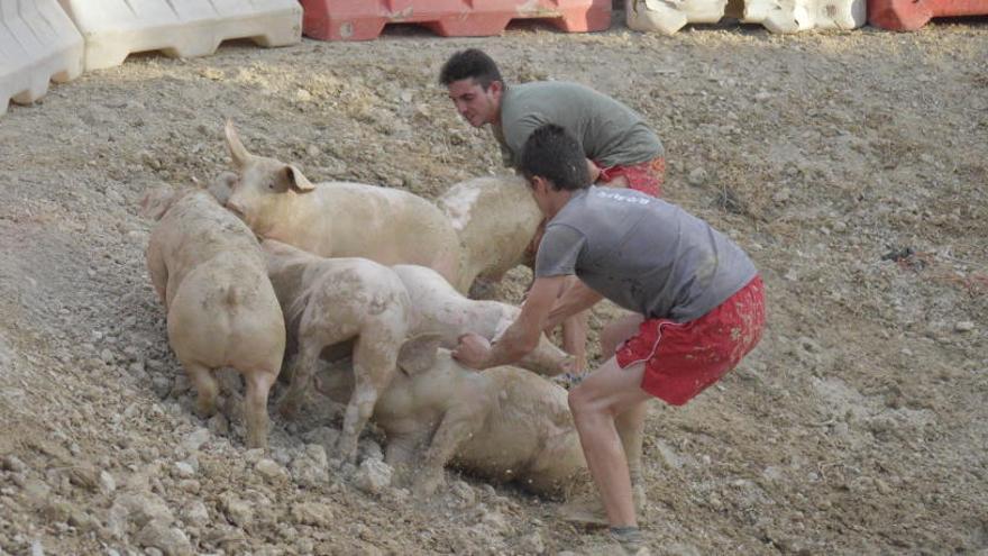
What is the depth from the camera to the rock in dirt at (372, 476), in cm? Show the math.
Edges: (352, 476), (393, 476)
True size across the line of sight ≈ 15.8 cm
Apparent size = 393 - 352 = 41 px
Focal length ≈ 3340 px
Distance = focal length * true size / apparent size = 3340 * 15.8 / 41 = 1287.1 cm
